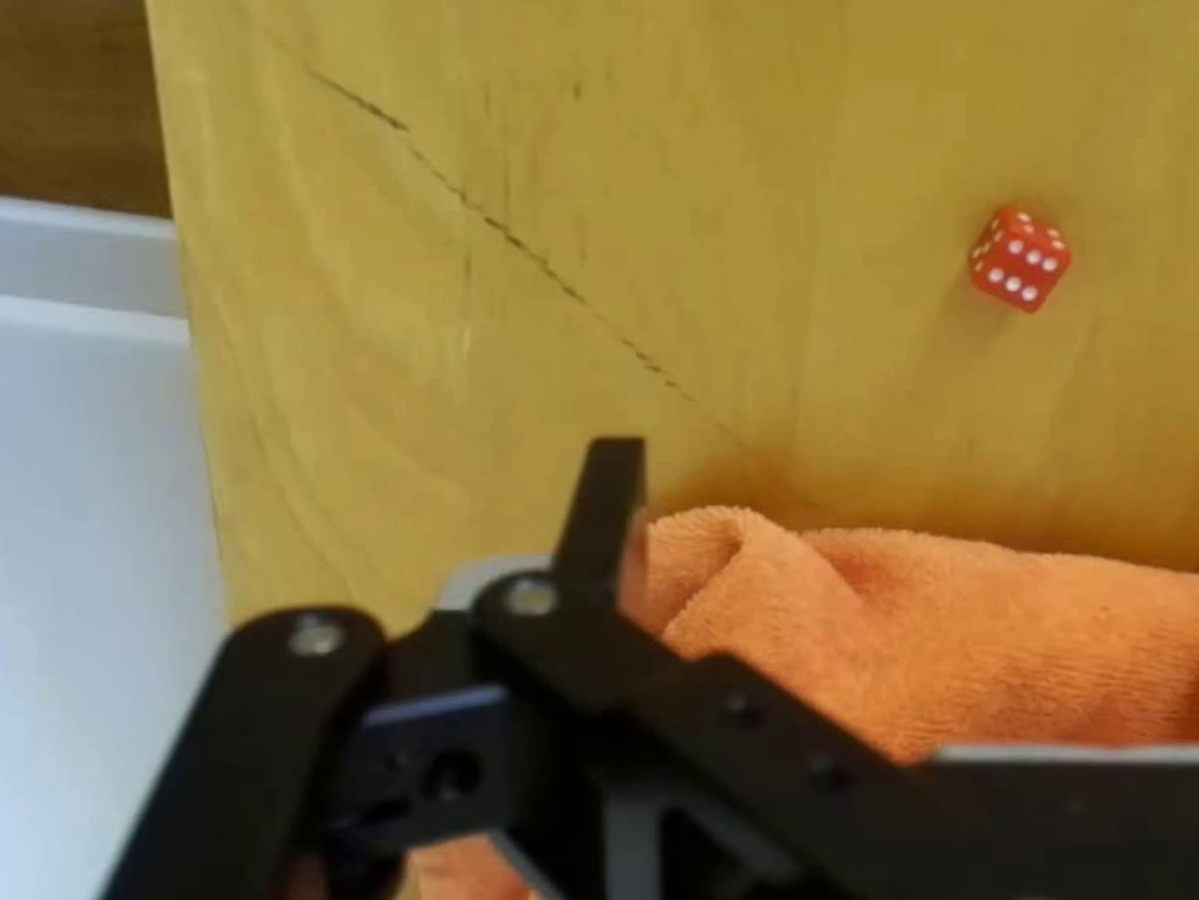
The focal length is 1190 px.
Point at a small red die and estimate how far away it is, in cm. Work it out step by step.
Position in the image: (1017, 255)
Endpoints: (980, 238), (1058, 280)
Span in the image = sqrt((1058 - 980)^2 + (280 - 238)^2) = 89 px
Real span: about 1.9 cm
Depth = focal length * real span / span in the image = 1190 * 1.9 / 89 = 25.4 cm
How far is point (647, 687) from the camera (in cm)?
9.4
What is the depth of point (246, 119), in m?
0.257
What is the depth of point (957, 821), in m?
0.078
